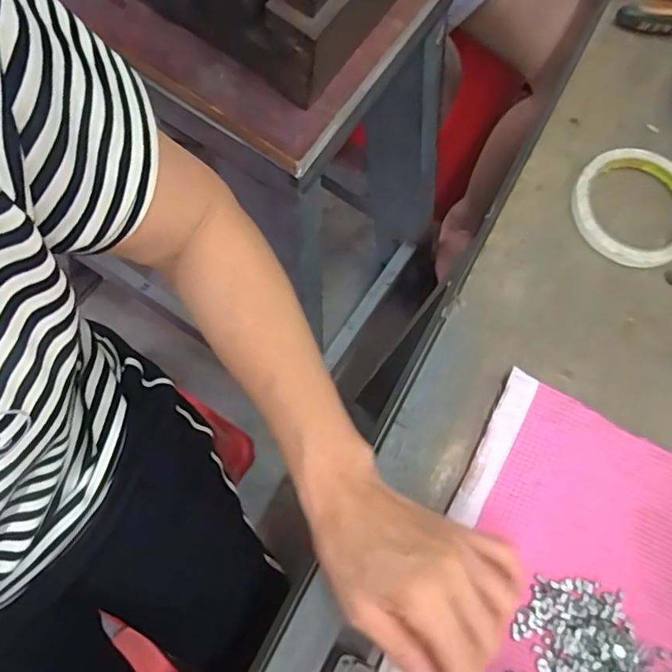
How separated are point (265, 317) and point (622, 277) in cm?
28.3

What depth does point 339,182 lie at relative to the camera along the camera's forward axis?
1072 mm

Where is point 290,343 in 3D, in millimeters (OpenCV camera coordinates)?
(-30, 6, 347)

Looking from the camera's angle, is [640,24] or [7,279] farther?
[640,24]

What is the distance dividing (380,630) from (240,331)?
0.619 feet

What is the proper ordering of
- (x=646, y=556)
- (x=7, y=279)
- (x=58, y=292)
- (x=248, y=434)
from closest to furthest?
(x=7, y=279) → (x=58, y=292) → (x=646, y=556) → (x=248, y=434)

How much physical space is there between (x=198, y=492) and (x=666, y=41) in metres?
0.594

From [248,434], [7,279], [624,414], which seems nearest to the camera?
[7,279]

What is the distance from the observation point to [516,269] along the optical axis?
17.28 inches

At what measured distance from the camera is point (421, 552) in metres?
0.292

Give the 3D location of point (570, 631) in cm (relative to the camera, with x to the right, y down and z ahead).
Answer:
(14.5, 18.6, 35.1)

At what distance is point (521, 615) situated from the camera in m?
0.352

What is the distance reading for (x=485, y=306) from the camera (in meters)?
0.431

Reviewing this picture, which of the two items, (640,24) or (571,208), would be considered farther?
(640,24)

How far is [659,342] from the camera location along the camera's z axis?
0.438m

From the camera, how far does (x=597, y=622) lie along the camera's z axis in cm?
35.5

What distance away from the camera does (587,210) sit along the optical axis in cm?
46.1

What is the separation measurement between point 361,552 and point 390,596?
0.026 meters

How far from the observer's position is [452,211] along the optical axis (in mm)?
1062

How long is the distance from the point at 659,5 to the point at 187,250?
0.474m

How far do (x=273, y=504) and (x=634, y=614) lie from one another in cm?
76.4

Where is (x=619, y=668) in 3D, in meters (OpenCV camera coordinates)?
(0.172, 0.205, 0.345)
